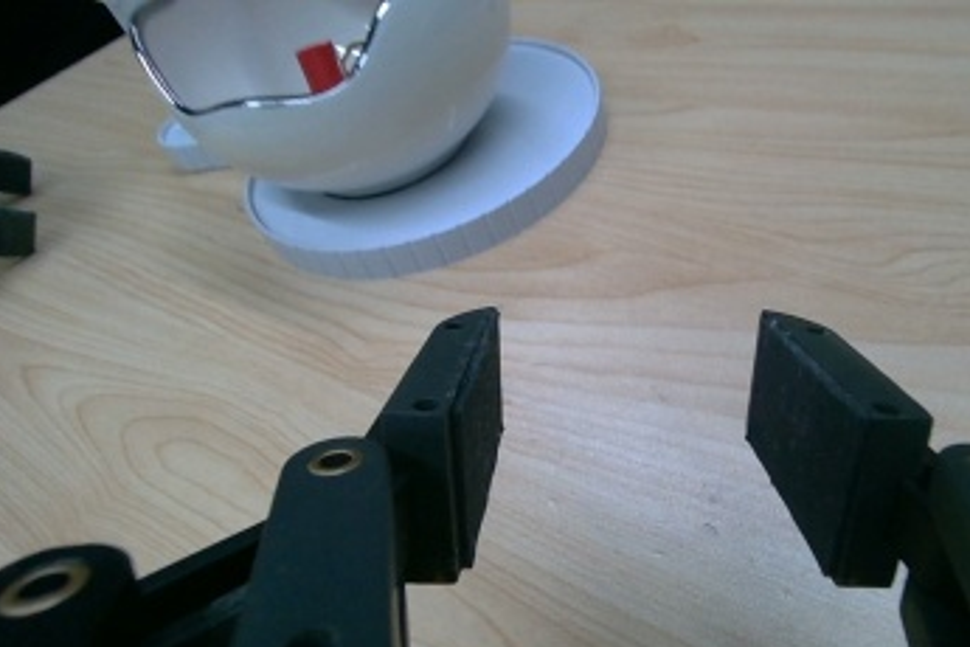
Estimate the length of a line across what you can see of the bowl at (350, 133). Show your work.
Real span ≈ 11.3 cm
Edge pixels: (164, 98), (490, 98)
Span in pixels = 490 - 164 = 326 px
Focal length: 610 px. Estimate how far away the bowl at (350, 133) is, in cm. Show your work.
Distance from the camera = focal length * real span / span in pixels = 610 * 11.3 / 326 = 21.1 cm
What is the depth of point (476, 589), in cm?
15.3
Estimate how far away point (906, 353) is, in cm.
17.2
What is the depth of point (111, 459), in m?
0.21
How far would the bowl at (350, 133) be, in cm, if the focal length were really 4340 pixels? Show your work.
Distance from the camera = focal length * real span / span in pixels = 4340 * 11.3 / 326 = 150.4 cm
